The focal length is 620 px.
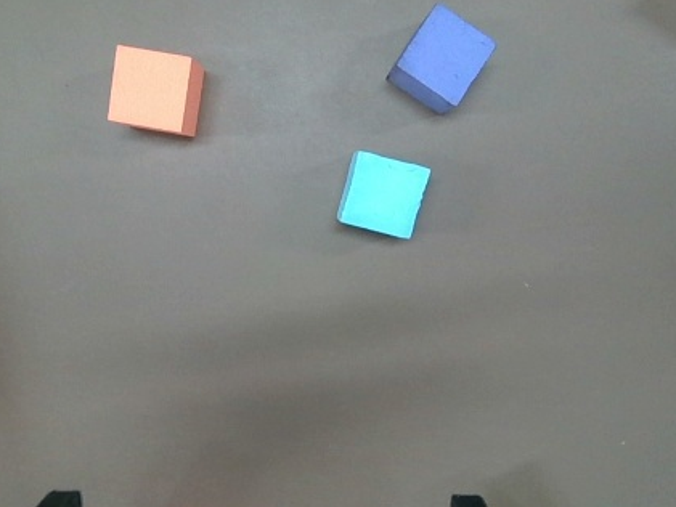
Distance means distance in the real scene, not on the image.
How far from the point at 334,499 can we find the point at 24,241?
0.379 metres

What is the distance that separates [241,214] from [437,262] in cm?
18.4

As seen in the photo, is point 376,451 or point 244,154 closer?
point 244,154

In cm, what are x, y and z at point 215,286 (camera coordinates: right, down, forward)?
(-11.2, 3.0, 56.6)

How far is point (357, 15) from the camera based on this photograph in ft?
1.799

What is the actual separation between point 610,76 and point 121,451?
568 mm

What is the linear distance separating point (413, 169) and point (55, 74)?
12.71 inches

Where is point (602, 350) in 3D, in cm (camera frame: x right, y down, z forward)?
(24.9, 9.2, 59.4)

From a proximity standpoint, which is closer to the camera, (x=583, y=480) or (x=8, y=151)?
(x=8, y=151)

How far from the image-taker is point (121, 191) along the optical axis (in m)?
0.552

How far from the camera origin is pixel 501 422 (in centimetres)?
59.6

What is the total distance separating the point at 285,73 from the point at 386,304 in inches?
8.91

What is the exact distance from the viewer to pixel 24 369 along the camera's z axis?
56.4cm

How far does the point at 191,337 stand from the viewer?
1.871 feet

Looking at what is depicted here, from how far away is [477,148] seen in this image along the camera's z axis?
567 millimetres

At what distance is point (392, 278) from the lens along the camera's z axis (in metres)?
0.575

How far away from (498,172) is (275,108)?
0.683 feet

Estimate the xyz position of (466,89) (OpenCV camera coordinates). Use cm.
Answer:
(10.1, -12.9, 49.9)

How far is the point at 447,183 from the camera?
1.866ft

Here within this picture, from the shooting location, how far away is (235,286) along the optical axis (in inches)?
22.33
